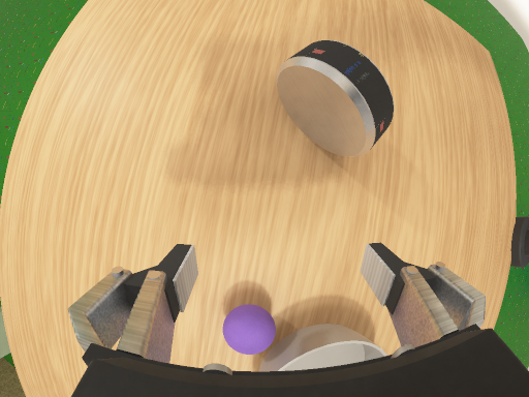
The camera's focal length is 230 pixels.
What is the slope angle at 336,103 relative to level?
90 deg.
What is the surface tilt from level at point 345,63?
9 deg.
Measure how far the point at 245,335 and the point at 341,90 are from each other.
0.162 meters.
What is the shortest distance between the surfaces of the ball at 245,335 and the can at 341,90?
0.128 meters.
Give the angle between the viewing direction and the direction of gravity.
7 deg.
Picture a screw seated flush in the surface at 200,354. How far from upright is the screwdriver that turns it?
0 deg.
